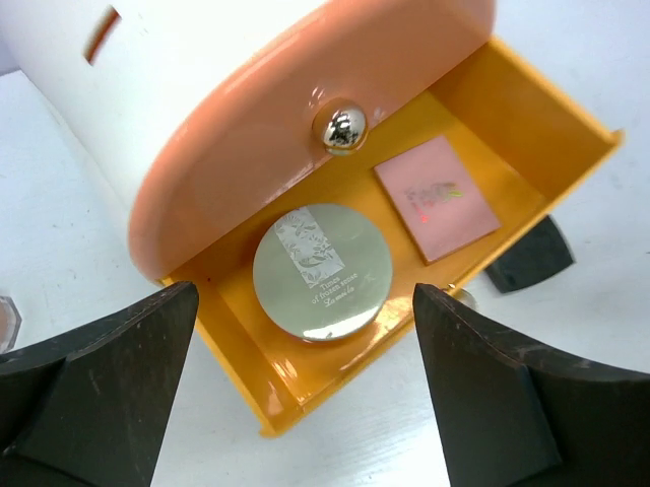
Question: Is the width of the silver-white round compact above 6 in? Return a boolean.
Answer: false

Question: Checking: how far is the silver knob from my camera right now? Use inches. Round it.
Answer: approximately 6 in

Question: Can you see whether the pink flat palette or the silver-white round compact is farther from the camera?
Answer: the pink flat palette

